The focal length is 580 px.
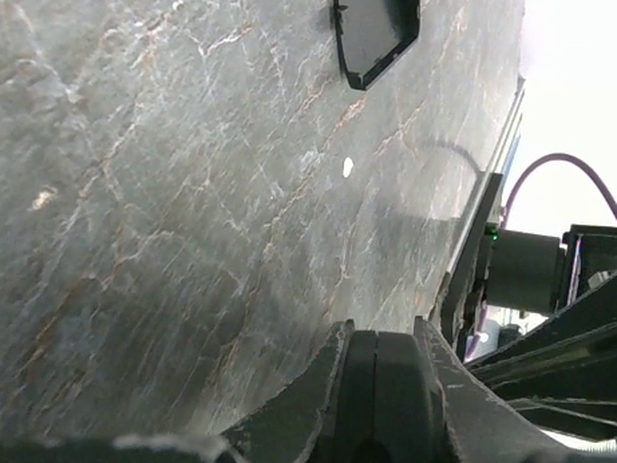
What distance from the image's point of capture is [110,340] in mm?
98

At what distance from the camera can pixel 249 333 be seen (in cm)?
14.0

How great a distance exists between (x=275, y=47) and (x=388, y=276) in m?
0.134

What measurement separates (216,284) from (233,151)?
0.028 m

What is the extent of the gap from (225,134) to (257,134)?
1.2cm

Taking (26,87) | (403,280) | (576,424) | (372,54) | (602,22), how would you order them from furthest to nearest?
(602,22) > (403,280) > (576,424) > (372,54) > (26,87)

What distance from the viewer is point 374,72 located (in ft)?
0.572

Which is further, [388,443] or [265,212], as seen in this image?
[265,212]

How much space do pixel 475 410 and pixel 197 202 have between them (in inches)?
2.52

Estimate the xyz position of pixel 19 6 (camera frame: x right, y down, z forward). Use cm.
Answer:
(-3.4, -2.7, 7.6)

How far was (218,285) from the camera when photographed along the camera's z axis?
0.412ft

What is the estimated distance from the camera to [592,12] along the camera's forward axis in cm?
58.7

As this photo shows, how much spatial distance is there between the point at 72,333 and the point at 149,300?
0.017m

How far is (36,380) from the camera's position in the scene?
0.086 metres

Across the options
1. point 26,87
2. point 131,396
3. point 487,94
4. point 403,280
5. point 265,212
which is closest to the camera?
point 26,87

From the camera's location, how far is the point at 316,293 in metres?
0.175

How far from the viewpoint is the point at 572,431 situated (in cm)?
20.8

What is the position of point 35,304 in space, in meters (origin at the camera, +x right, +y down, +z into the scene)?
(-0.037, 0.010, 0.084)

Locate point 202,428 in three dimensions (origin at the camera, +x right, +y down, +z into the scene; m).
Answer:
(-0.022, 0.043, 0.127)

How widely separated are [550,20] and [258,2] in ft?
1.928

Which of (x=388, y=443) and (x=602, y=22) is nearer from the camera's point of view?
(x=388, y=443)

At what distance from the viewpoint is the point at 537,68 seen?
2.123ft
